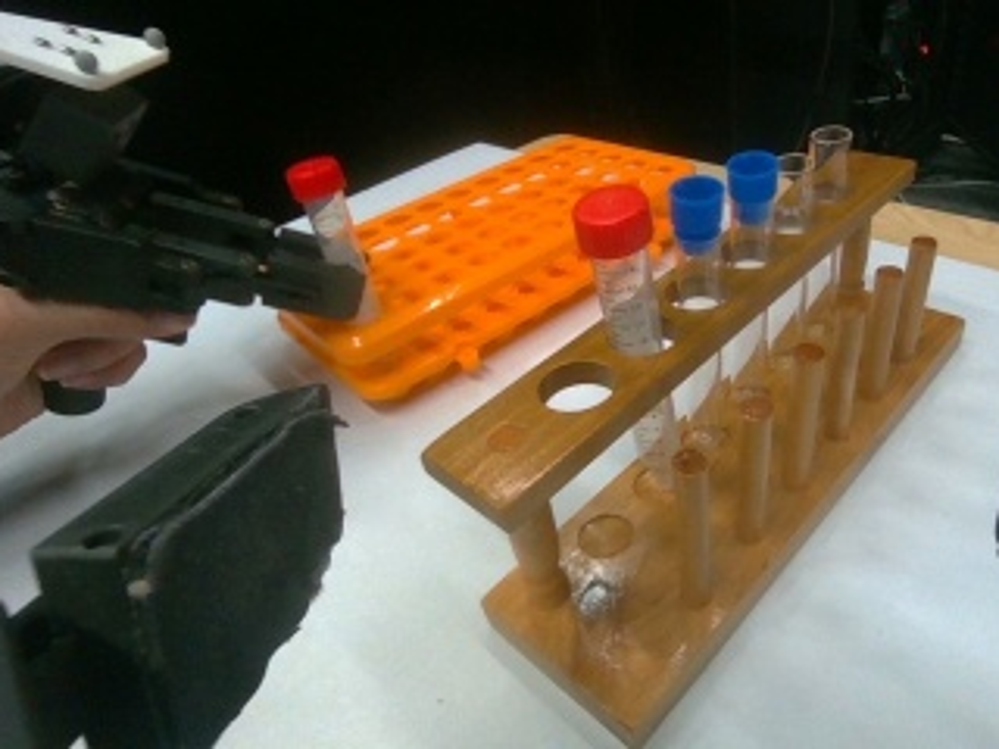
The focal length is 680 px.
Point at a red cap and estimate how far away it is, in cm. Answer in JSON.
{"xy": [610, 210], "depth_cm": 17.5}
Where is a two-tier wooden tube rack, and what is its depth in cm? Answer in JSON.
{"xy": [703, 538], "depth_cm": 19.4}
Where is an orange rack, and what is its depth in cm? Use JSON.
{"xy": [476, 263], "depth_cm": 35.8}
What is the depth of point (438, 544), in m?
0.265
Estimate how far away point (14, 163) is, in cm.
24.2
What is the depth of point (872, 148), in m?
1.727
